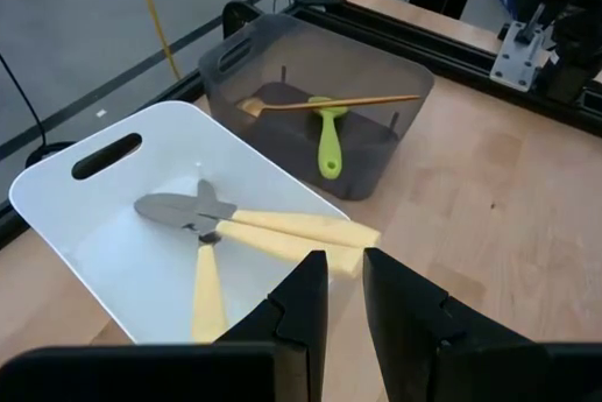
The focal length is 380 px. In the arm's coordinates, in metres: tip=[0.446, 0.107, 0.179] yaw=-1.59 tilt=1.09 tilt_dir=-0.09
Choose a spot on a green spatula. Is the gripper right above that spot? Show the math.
Green spatula: at (328, 146)
Spot straight below the gripper: below the picture
Gap right in the picture ≈ 0.020 m
Gap up in the picture ≈ 0.166 m
Picture right, in the arm's axes = (cos(yaw), sin(yaw)) = (cos(-1.59), sin(-1.59)) = (-0.019, -1.000)
Picture up, in the arm's axes = (-sin(yaw), cos(yaw)) = (1.000, -0.019)
Move = gap right * picture right + gap up * picture up = 0.020 * (-0.019, -1.000) + 0.166 * (1.000, -0.019) = (0.166, -0.023) m
New position = tip + move = (0.446, 0.107) + (0.166, -0.023) = (0.612, 0.084) m
Length of the move = sqrt(0.166^2 + (-0.023)^2) = 0.168 m
Lined up (within 0.02 m)? 0.168 >= 0.02, so no
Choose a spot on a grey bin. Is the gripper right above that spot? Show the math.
Grey bin: at (376, 173)
Spot straight below the gripper: below the picture
Gap right in the picture ≈ 0.071 m
Gap up in the picture ≈ 0.185 m
Picture right, in the arm's axes = (cos(yaw), sin(yaw)) = (cos(-1.59), sin(-1.59)) = (-0.019, -1.000)
Picture up, in the arm's axes = (-sin(yaw), cos(yaw)) = (1.000, -0.019)
Move = gap right * picture right + gap up * picture up = 0.071 * (-0.019, -1.000) + 0.185 * (1.000, -0.019) = (0.184, -0.075) m
New position = tip + move = (0.446, 0.107) + (0.184, -0.075) = (0.630, 0.032) m
Length of the move = sqrt(0.184^2 + (-0.075)^2) = 0.199 m
Lined up (within 0.02 m)? 0.199 >= 0.02, so no
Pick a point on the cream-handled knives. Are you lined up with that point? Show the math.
Cream-handled knives: at (269, 226)
Spot straight below the gripper: below the picture
Gap right in the picture ≈ -0.021 m
Gap up in the picture ≈ 0.094 m
Picture right, in the arm's axes = (cos(yaw), sin(yaw)) = (cos(-1.59), sin(-1.59)) = (-0.019, -1.000)
Picture up, in the arm's axes = (-sin(yaw), cos(yaw)) = (1.000, -0.019)
Move = gap right * picture right + gap up * picture up = -0.021 * (-0.019, -1.000) + 0.094 * (1.000, -0.019) = (0.094, 0.019) m
New position = tip + move = (0.446, 0.107) + (0.094, 0.019) = (0.540, 0.126) m
Length of the move = sqrt(0.094^2 + 0.019^2) = 0.096 m
Lined up (within 0.02 m)? 0.096 >= 0.02, so no
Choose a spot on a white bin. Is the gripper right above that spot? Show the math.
White bin: at (72, 234)
Spot straight below the gripper: below the picture
Gap right in the picture ≈ -0.170 m
Gap up in the picture ≈ 0.110 m
Picture right, in the arm's axes = (cos(yaw), sin(yaw)) = (cos(-1.59), sin(-1.59)) = (-0.019, -1.000)
Picture up, in the arm's axes = (-sin(yaw), cos(yaw)) = (1.000, -0.019)
Move = gap right * picture right + gap up * picture up = -0.170 * (-0.019, -1.000) + 0.110 * (1.000, -0.019) = (0.113, 0.168) m
New position = tip + move = (0.446, 0.107) + (0.113, 0.168) = (0.559, 0.275) m
Length of the move = sqrt(0.113^2 + 0.168^2) = 0.202 m
Lined up (within 0.02 m)? 0.202 >= 0.02, so no
